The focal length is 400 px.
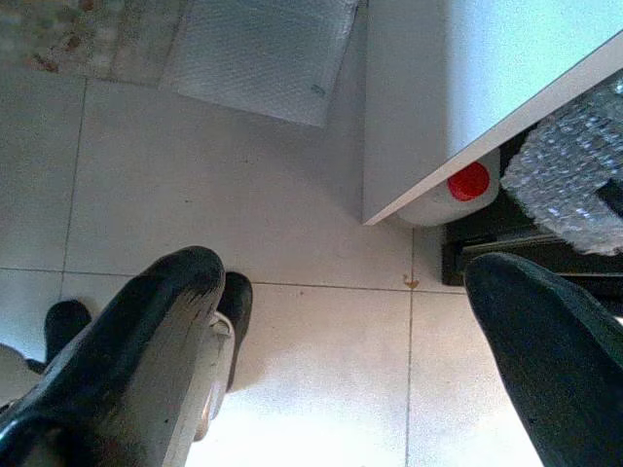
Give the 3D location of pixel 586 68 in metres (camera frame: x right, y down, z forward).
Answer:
(0.113, -0.067, 0.160)

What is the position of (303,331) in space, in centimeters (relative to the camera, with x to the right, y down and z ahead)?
(-1.6, 16.8, 65.4)

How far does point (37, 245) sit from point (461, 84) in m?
0.667

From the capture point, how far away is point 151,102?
0.658 meters

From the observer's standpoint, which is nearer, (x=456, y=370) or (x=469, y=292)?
(x=469, y=292)

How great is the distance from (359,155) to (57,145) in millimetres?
507

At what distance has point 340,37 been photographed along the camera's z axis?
68.5cm

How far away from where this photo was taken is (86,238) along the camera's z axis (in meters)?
0.633

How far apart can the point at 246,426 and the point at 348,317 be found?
24.3 cm

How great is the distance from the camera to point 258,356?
2.105 ft

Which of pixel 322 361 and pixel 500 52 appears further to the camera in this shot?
pixel 322 361

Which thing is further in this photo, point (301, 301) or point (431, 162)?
point (301, 301)

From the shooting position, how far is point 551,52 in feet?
0.584

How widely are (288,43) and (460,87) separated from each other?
0.475 meters

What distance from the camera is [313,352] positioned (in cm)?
65.4

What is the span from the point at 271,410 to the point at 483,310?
618mm

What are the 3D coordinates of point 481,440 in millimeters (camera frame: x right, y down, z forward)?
(291, 361, 670)

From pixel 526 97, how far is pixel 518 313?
0.525ft

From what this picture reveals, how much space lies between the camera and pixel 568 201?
214mm

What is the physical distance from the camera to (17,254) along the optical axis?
625 millimetres

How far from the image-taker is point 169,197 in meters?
0.649

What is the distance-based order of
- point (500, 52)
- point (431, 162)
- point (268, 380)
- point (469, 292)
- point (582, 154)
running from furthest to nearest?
point (268, 380) > point (431, 162) > point (500, 52) > point (582, 154) > point (469, 292)

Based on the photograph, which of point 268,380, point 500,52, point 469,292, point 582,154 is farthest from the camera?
point 268,380
